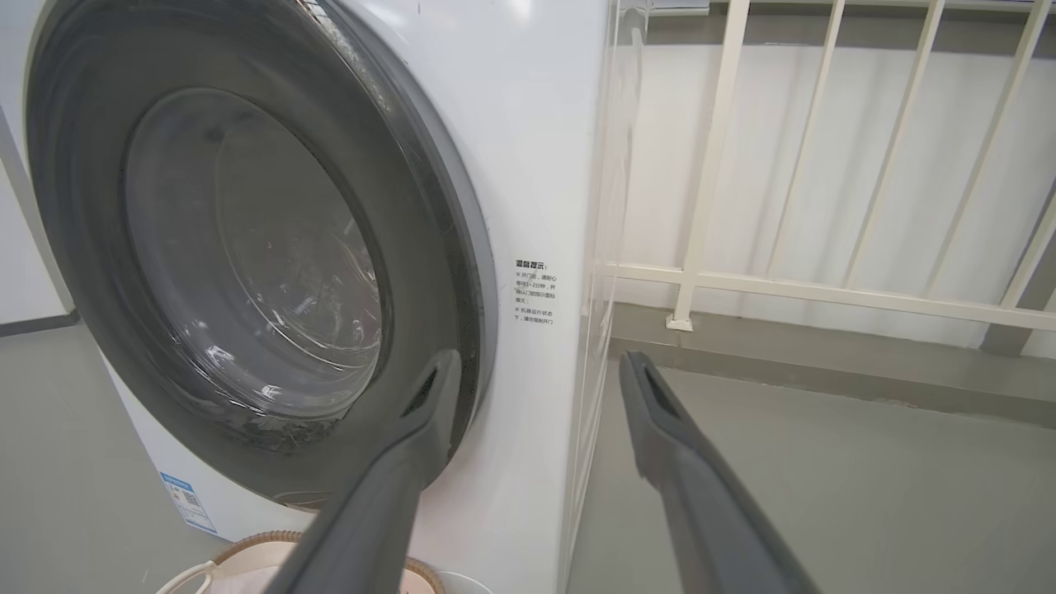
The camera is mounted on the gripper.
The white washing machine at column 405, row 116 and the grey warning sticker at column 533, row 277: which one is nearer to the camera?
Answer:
white washing machine
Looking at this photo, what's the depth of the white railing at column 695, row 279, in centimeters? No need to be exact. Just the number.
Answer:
117
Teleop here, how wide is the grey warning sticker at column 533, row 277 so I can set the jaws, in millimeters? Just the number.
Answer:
34
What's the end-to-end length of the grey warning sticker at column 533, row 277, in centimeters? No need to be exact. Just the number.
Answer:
5
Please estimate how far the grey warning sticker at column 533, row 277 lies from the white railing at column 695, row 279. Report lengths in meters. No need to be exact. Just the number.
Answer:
1.01
